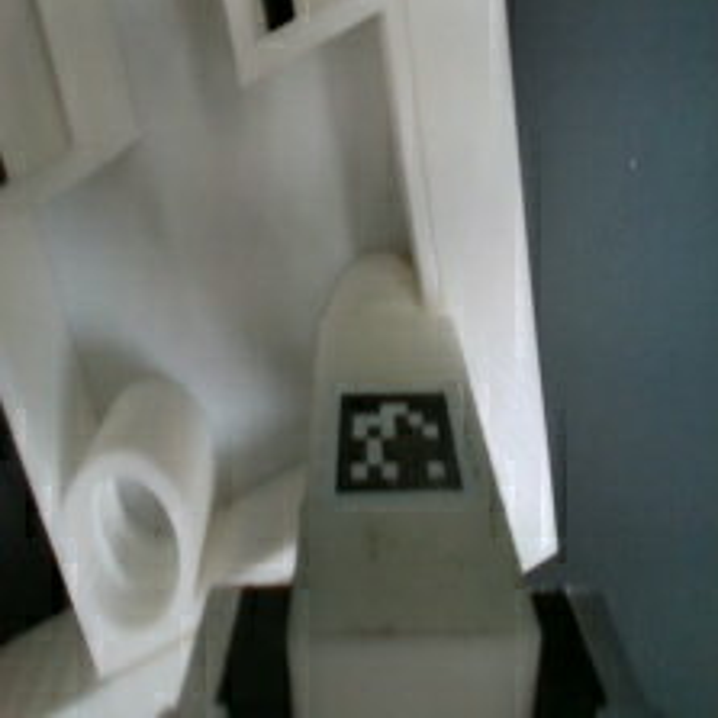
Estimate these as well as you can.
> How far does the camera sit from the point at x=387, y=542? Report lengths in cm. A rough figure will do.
7 cm
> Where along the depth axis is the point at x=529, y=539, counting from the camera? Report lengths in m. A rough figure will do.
0.14 m
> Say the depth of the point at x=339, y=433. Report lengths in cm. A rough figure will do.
8 cm
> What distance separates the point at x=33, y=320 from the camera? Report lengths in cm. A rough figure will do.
13 cm
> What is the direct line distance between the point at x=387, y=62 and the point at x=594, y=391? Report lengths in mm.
95 mm
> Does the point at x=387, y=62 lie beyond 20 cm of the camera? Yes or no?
No
